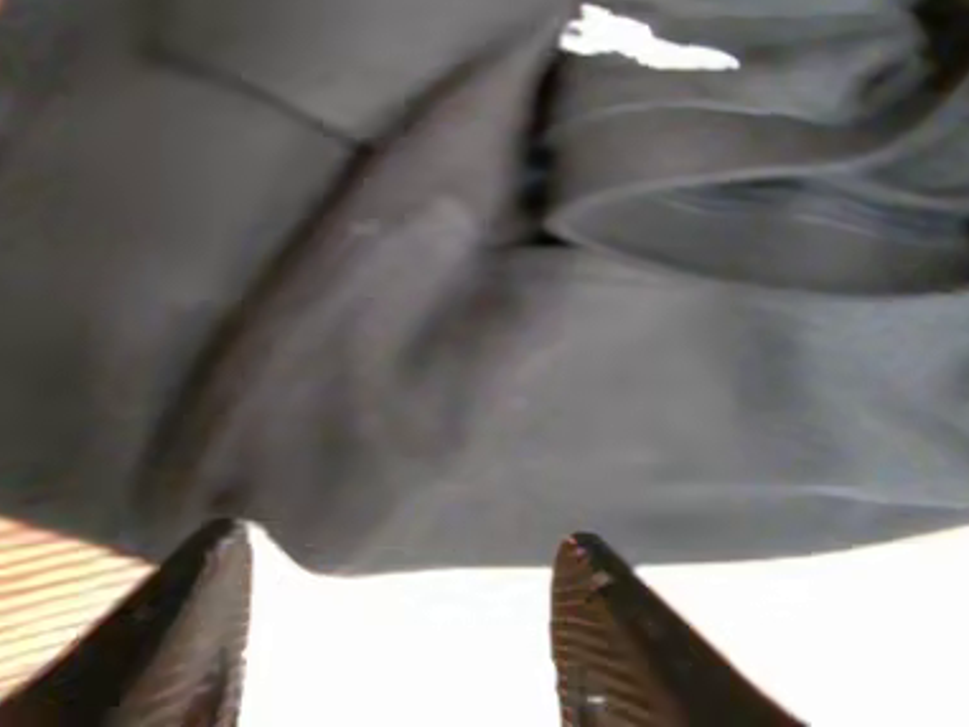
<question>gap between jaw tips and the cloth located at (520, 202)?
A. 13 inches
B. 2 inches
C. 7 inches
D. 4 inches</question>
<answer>D</answer>
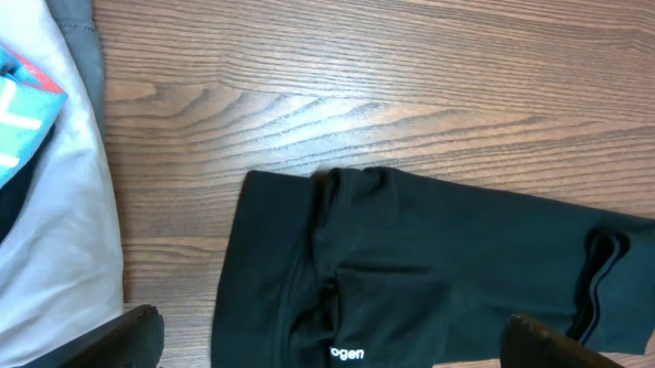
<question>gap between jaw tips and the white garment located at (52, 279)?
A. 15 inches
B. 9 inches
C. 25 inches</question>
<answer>B</answer>
